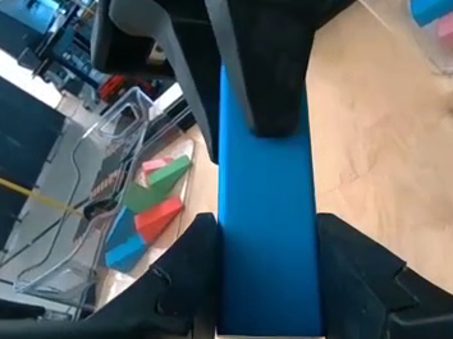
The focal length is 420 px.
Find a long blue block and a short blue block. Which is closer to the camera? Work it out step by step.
Long blue block: pixel (269, 310), depth ~ 9.0 cm
Short blue block: pixel (124, 255), depth ~ 50.5 cm
Depths: 9.0 < 50.5
Closer: long blue block
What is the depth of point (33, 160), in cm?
423.3
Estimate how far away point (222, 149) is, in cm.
10.8
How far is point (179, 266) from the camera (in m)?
0.07
